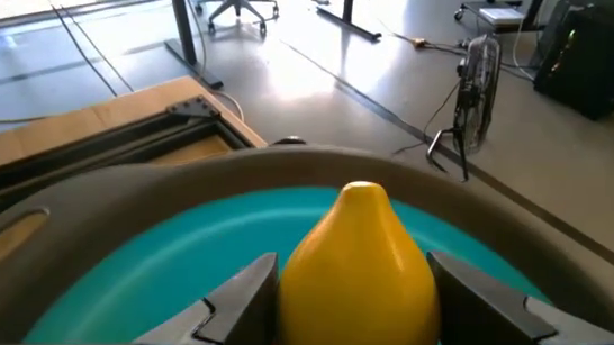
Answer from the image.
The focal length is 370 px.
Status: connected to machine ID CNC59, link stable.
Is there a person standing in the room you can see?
No, nobody is visible.
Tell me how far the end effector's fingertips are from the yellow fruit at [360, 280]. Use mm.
My estimate: 26 mm.
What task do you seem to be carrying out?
I seem to be holding a yellow, lemon-like object over a teal container, either picking it up or putting it down.
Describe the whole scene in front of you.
A yellow, lemon-like object is between my gripper's fingers, above a teal surface with a dark rim. Behind it is a wooden surface with black metal parts on it. Farther back, a black fan, chair and table legs, and cables are on a shiny grey floor.
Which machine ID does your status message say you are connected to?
The status message says I am connected to machine ID CNC59.
